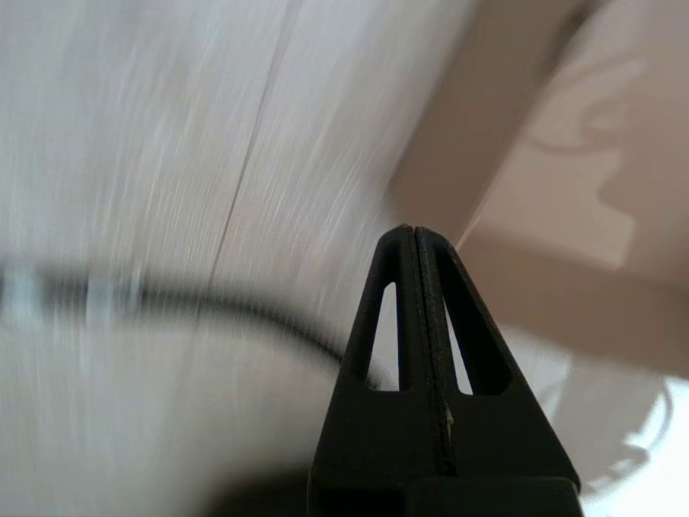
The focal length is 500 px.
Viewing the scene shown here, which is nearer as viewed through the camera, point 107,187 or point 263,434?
point 107,187

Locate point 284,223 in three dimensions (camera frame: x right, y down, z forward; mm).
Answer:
(-47, -27, 389)

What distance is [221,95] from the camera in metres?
0.320

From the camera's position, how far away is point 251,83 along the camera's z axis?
320 mm

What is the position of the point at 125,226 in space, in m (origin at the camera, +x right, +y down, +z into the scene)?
(-0.155, -0.023, 0.360)

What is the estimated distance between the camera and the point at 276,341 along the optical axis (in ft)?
1.480

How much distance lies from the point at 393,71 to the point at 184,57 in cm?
13.1

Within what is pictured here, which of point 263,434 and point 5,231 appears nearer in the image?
point 5,231

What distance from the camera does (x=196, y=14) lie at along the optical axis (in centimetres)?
28.3

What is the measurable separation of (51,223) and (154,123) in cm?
10.7

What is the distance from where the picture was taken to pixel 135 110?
1.020ft

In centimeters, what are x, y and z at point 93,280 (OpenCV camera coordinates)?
(-19.1, 1.7, 38.4)

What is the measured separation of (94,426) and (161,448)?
7.3 cm

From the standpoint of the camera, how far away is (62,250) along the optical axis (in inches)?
14.35

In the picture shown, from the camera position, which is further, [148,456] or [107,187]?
[148,456]

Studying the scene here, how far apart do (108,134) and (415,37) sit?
8.03 inches

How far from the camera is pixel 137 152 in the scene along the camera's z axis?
1.077ft

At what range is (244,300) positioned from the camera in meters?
0.424

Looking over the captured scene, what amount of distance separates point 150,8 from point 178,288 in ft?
0.681

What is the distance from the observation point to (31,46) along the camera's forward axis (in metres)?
0.284

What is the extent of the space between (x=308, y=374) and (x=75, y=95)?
299mm
